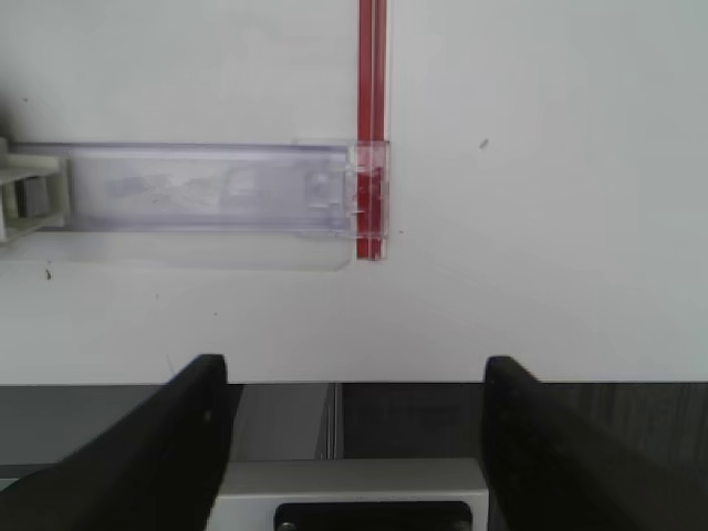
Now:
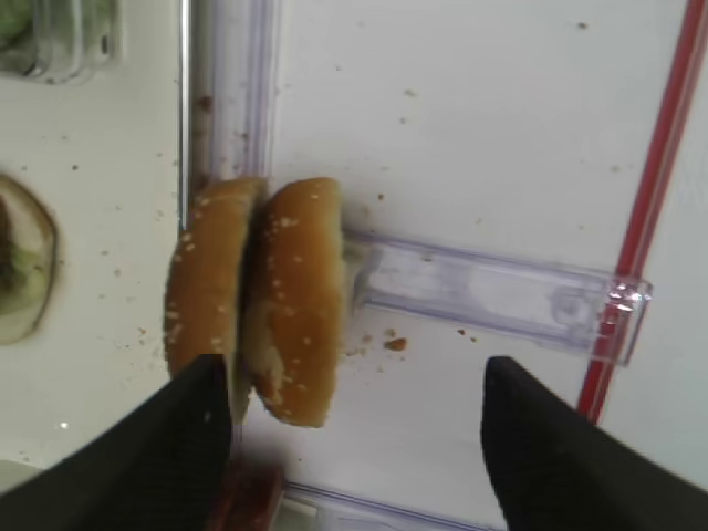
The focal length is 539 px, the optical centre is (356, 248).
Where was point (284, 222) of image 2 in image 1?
out of view
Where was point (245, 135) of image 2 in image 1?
out of view
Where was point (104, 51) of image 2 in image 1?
out of view
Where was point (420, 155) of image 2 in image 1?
out of view
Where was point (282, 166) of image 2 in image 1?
out of view
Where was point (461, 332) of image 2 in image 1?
out of view
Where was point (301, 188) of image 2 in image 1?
out of view
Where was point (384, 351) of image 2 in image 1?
out of view
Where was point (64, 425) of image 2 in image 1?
out of view
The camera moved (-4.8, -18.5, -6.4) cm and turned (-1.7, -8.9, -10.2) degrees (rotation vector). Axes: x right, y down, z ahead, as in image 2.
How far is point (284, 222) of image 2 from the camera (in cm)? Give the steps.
Match in image 1: out of view, so can't triangulate
Depth ≈ 16.9 cm
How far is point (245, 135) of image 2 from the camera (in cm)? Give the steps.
Match in image 1: out of view, so can't triangulate
Depth ≈ 23.5 cm
